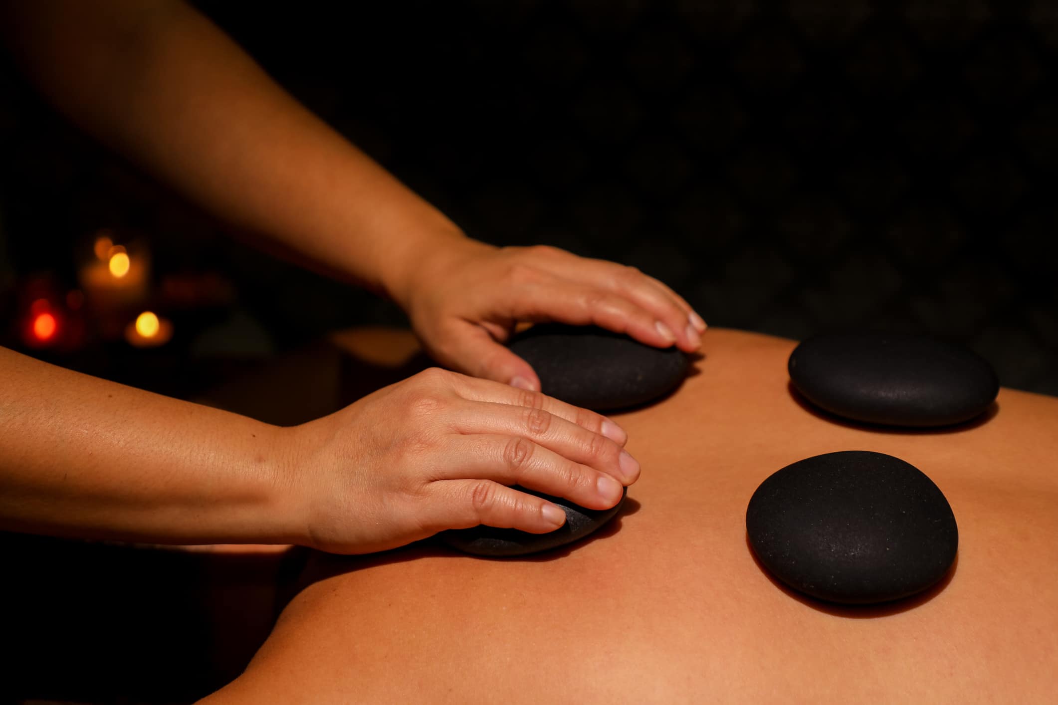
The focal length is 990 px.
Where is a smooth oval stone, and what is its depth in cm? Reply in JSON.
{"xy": [852, 526], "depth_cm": 41.4}
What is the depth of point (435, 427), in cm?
43.6
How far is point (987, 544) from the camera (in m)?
0.44
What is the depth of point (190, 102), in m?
0.62
